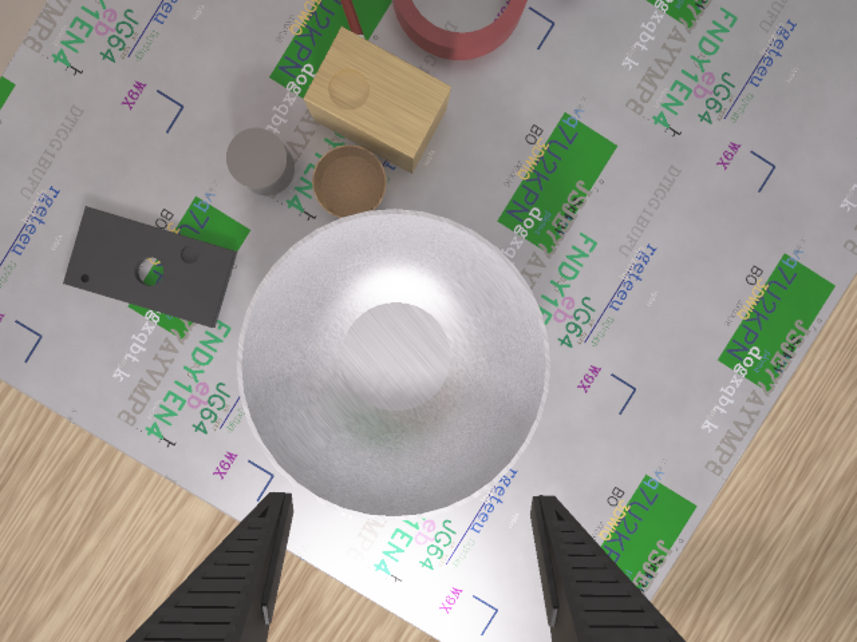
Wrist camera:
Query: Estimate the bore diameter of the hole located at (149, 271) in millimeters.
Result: 21 mm
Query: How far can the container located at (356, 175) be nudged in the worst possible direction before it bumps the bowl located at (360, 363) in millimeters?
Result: 23 mm
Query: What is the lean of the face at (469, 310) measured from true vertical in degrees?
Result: 50 degrees
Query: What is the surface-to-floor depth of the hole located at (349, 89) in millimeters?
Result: 4 mm
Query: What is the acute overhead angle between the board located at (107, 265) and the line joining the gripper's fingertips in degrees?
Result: 16 degrees
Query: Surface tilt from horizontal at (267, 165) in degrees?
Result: 0 degrees
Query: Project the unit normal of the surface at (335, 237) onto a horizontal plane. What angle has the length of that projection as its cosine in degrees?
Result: 16 degrees
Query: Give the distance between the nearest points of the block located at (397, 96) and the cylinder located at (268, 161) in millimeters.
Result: 29 mm
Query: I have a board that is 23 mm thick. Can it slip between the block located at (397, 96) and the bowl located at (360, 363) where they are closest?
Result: Yes
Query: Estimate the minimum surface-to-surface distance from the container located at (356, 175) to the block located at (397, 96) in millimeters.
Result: 4 mm
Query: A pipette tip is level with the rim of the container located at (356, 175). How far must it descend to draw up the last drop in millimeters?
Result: 19 mm
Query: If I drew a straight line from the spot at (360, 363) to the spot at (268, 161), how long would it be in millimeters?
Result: 158 mm
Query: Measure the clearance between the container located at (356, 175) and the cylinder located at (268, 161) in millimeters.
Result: 17 mm
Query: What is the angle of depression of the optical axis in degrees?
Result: 87 degrees
